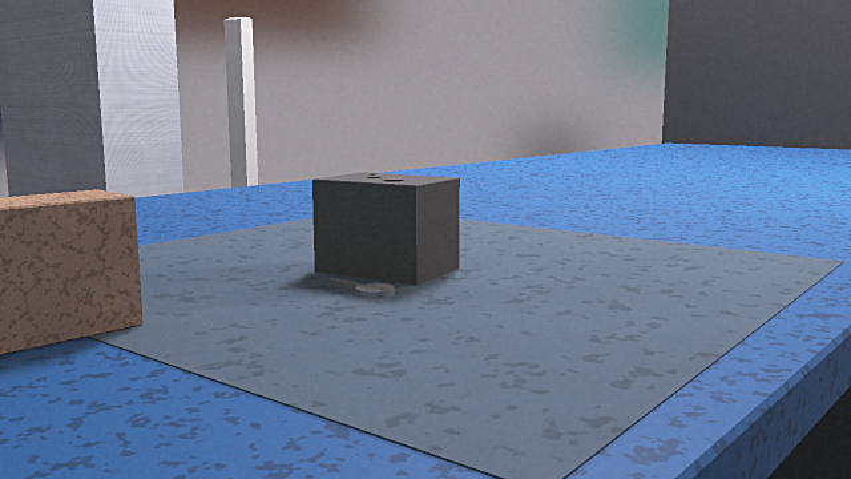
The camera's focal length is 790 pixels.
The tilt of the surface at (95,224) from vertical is 0°.
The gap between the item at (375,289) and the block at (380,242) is 1.6 cm.
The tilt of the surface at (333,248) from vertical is 0°.
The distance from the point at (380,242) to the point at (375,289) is 3.7 cm.
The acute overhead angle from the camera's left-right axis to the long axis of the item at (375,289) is 34°.
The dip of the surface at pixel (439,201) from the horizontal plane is 90°.
